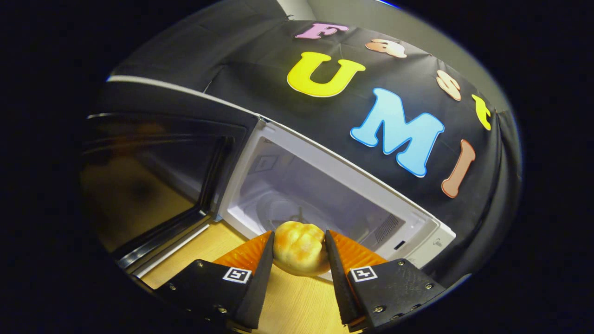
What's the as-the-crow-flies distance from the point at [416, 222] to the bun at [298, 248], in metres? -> About 0.170 m, straight-line.
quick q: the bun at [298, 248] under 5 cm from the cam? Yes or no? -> no
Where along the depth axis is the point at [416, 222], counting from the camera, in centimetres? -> The point at [416, 222] sits about 15.7 cm away.
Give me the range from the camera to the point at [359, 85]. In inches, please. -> 18.3 in.
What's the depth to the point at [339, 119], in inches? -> Looks like 19.7 in.
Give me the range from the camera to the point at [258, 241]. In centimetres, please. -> Maybe 11.7 cm.
